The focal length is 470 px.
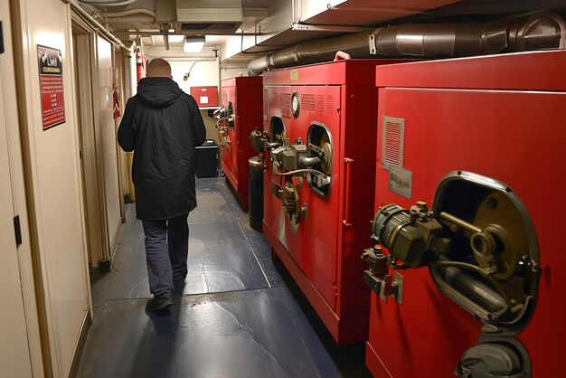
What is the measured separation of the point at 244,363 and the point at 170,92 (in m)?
1.85

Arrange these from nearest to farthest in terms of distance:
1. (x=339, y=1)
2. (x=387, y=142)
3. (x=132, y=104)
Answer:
(x=387, y=142), (x=339, y=1), (x=132, y=104)

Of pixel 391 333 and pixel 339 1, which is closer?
pixel 391 333

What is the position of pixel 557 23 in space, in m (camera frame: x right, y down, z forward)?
(1.09, -0.66, 1.86)

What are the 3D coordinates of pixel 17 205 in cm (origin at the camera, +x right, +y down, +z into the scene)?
(-100, 6, 176)

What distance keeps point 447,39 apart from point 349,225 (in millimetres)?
1067

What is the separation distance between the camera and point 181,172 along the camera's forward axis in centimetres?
330

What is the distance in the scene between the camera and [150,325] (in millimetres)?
3068

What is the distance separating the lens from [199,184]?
7512mm

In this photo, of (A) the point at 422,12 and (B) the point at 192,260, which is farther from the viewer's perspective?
(B) the point at 192,260

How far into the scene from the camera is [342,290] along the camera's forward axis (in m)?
2.49

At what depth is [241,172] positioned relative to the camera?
580 cm

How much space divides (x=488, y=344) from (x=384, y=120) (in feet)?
3.14

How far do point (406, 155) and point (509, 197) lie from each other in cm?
57

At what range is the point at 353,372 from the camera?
256 centimetres

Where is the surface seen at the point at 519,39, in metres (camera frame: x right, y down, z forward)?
(1.01, -0.64, 2.00)

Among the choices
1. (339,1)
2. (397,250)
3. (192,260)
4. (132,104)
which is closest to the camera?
(397,250)

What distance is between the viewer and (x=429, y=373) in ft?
5.38

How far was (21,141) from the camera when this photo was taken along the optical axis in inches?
73.9

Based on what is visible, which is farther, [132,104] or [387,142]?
[132,104]

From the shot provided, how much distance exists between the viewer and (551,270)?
3.51ft

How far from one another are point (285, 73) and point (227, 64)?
5664 millimetres

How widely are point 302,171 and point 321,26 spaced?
3.85 feet
